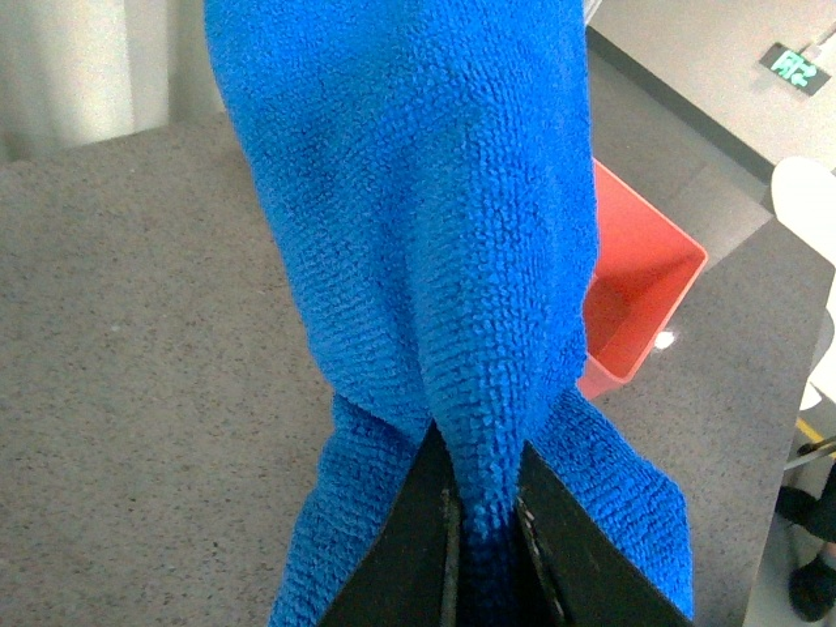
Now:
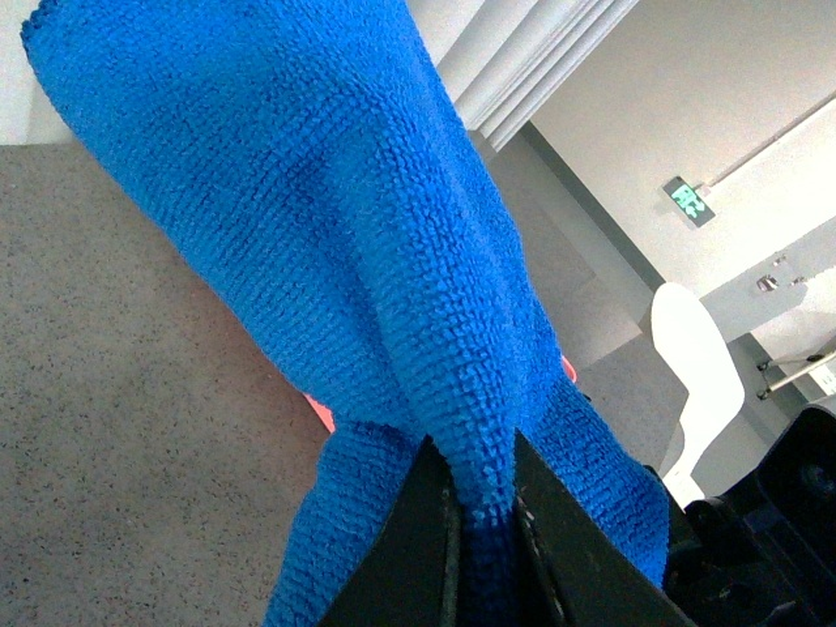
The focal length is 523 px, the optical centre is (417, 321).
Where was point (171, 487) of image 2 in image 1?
[330, 414]
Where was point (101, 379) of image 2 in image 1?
[246, 326]
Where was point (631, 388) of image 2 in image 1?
[766, 271]
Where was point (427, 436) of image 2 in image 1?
on the gripper
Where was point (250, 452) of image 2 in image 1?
hidden
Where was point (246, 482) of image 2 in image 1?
hidden
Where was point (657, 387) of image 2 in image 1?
[796, 266]
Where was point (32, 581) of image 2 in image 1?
[234, 501]
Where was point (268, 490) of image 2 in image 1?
hidden
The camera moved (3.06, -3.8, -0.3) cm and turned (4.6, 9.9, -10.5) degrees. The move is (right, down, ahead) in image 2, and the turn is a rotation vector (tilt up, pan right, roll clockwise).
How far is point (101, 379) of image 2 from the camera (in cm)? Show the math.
In image 1: (246, 326)
Lens distortion: small
Corrected for the turn = (246, 326) rotated by (-4.6, -9.9, 10.5) degrees = (137, 327)
Parallax in y = 327 − 379 = -52 px
Pixels from centre = 327 − 321 = 6 px
Depth = (focal length × move down − pixels from centre × move ahead) / parallax = (523 × (-3.8) − 6 × (-0.3)) / (-52) = (-1987.4 − (-1.8)) / (-52) = -1985.6 / (-52) = 38.2 cm
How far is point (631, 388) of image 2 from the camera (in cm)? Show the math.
In image 1: (766, 271)
Lens distortion: small
Corrected for the turn = (766, 271) rotated by (-4.6, -9.9, 10.5) degrees = (647, 366)
Parallax in y = 366 − 388 = -22 px
Pixels from centre = 366 − 321 = 45 px
Depth = (focal length × move down − pixels from centre × move ahead) / parallax = (523 × (-3.8) − 45 × (-0.3)) / (-22) = (-1987.4 − (-13.5)) / (-22) = -1973.9 / (-22) = 89.7 cm
